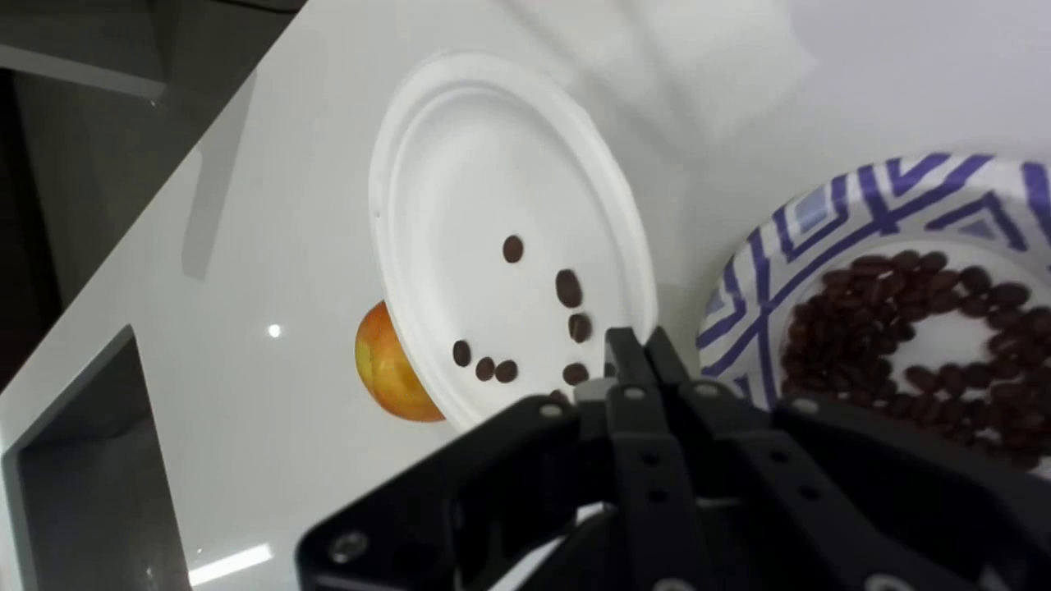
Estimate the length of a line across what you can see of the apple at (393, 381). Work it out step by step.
True span ≈ 6.3 cm
Edge pixels: (362, 320), (414, 421)
Apparent span = √((414 − 362)² + (421 − 320)²) = 114 px
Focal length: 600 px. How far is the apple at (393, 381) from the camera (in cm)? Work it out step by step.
Depth = focal length × true span / apparent span = 600 × 6.3 / 114 = 33.2 cm
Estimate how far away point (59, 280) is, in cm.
309.7
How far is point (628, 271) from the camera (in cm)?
16.8
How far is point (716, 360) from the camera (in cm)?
24.5
